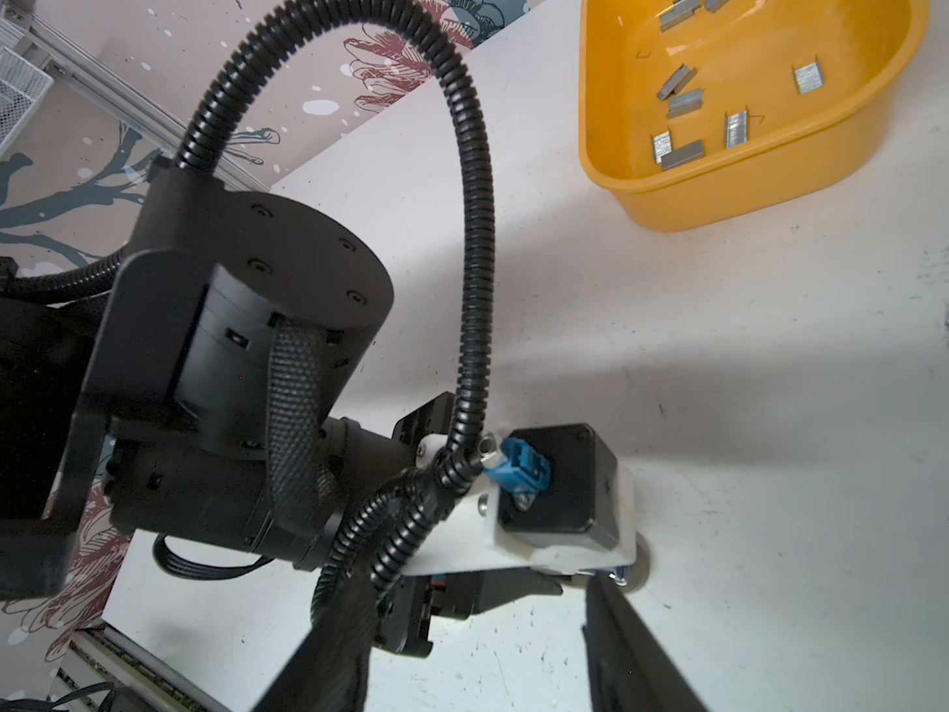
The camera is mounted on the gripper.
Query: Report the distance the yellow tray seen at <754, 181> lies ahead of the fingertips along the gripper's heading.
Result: 7.2 in
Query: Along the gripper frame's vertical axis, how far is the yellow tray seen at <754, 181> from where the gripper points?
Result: Up by 2.1 in
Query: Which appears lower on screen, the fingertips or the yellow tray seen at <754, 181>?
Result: The fingertips
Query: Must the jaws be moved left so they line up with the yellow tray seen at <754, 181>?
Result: No
